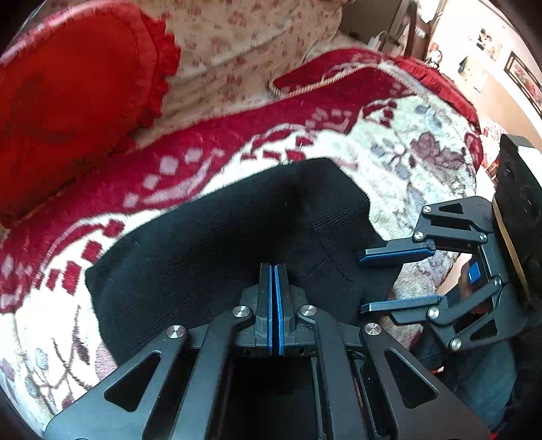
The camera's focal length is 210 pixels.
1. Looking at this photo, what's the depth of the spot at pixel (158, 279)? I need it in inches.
The spot at pixel (158, 279) sits about 3.5 inches away.
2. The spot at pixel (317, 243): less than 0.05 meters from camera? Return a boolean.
False
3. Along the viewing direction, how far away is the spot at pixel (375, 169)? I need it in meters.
Estimated at 0.255 meters.
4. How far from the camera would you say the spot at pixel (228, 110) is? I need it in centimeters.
Somewhere near 37.0 centimeters.
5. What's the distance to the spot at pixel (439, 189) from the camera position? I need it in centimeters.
Estimated at 25.8 centimeters.
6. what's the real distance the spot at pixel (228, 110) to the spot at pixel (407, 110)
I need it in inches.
Estimated: 14.8 inches.
